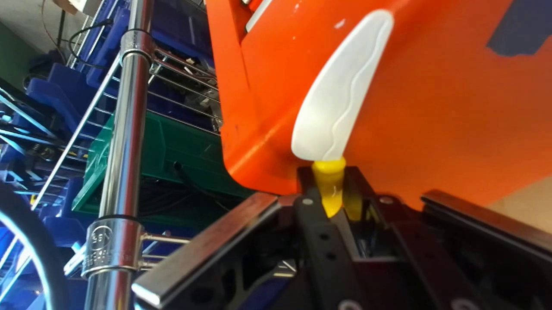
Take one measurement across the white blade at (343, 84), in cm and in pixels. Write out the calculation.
Physical size ≈ 2.2 cm
Edge pixels: (318, 74), (366, 93)
Size in the image = √((366 − 318)² + (93 − 74)²) = 52 px
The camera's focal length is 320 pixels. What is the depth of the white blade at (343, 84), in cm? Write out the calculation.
Distance from the camera = focal length × physical size ÷ size in the image = 320 × 2.2 ÷ 52 = 13.5 cm
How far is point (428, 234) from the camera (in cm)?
9.8
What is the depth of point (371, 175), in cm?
20.2
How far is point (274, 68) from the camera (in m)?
0.167
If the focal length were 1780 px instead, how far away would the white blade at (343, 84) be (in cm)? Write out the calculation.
Distance from the camera = focal length × physical size ÷ size in the image = 1780 × 2.2 ÷ 52 = 75.3 cm
